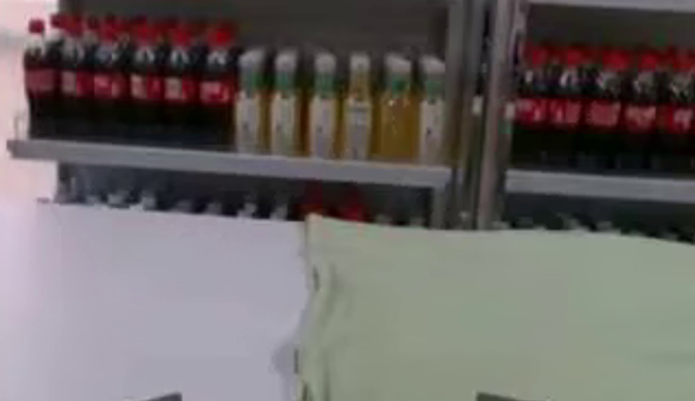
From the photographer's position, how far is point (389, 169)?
1428 mm

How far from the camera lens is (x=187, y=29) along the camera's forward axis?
1407 mm

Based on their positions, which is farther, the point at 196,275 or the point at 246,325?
the point at 196,275

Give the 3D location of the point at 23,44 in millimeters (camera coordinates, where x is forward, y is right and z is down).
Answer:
(1901, -879, -420)

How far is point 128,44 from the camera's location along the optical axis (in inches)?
55.38

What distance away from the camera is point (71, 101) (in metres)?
1.415

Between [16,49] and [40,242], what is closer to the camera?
[40,242]

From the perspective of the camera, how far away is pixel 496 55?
1.297 m

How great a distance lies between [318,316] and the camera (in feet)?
1.630

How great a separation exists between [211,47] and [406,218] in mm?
563

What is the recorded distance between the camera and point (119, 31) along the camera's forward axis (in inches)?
56.22

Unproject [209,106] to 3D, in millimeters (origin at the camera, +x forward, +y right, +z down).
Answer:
(1420, -276, -184)

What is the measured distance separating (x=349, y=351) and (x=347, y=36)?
1.339 m

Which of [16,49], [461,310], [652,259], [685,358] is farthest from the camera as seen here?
[16,49]

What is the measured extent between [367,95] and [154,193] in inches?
21.50

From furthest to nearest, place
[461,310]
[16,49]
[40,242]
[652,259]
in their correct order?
[16,49] > [652,259] > [40,242] > [461,310]

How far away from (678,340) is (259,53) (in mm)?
1085

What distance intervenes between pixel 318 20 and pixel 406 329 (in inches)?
51.19

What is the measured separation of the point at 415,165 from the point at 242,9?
57.6cm

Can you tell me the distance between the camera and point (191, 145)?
1438 mm

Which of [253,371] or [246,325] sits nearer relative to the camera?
[253,371]

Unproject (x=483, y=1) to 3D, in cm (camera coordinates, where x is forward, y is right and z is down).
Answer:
(134.0, 24.0, -35.6)

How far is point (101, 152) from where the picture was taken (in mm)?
1411
